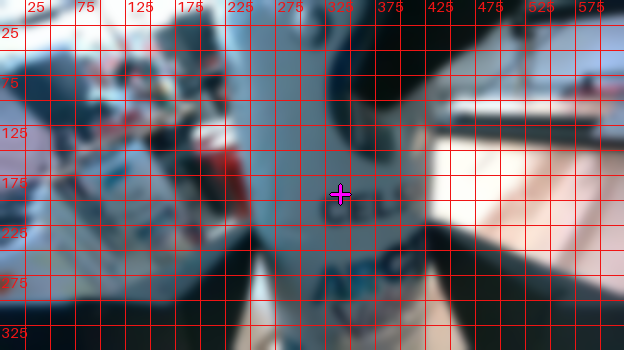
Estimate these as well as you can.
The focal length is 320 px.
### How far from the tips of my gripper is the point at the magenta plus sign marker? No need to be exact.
About 34 millimeters

